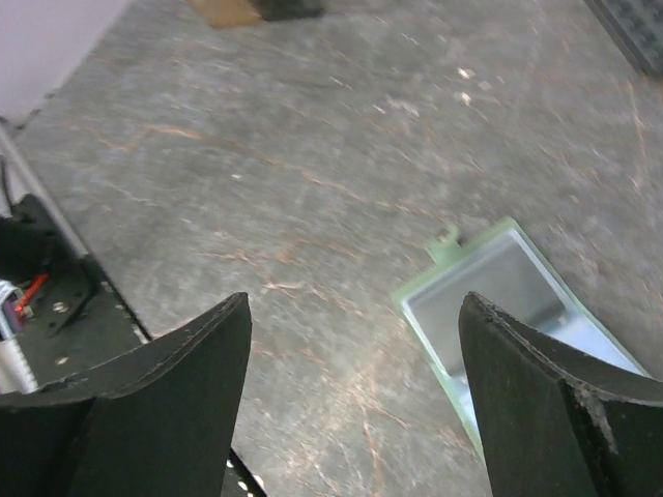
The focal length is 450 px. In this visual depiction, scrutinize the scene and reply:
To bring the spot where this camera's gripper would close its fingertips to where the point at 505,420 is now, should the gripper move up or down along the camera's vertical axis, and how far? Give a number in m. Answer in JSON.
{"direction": "down", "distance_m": 0.022}

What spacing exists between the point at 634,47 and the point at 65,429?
0.384 meters

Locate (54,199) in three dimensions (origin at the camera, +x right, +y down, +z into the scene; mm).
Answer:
(-327, -58, 549)

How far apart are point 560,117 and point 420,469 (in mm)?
267

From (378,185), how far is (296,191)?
0.253 feet

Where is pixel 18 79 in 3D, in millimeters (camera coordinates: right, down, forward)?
(-454, -246, 676)

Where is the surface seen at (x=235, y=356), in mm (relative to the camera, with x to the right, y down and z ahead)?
(-27, 31, 128)

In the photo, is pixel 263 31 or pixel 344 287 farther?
pixel 263 31

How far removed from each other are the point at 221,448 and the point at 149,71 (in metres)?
0.547

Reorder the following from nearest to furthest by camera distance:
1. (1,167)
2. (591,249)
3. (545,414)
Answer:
(545,414)
(591,249)
(1,167)

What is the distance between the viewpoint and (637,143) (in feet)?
0.953

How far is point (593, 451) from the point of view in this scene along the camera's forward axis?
0.202 feet

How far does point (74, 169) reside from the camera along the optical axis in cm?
55.3

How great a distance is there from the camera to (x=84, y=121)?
1.891ft

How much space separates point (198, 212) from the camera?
0.442 m

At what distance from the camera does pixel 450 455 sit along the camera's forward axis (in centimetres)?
27.9

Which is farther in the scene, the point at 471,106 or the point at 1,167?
the point at 1,167

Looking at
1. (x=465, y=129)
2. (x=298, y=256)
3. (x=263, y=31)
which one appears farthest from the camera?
(x=263, y=31)

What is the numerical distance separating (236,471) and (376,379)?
0.129m

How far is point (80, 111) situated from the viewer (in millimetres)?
589

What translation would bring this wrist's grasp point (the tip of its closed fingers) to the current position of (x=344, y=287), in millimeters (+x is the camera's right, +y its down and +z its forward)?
(3, 13, 200)

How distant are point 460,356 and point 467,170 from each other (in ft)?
0.465

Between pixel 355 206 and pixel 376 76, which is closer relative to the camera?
pixel 355 206

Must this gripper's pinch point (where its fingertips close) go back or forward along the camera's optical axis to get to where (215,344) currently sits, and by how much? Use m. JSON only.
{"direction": "back", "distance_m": 0.037}

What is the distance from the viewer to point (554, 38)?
0.342 meters

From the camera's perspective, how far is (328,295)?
0.353m

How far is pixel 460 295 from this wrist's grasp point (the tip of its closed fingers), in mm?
168
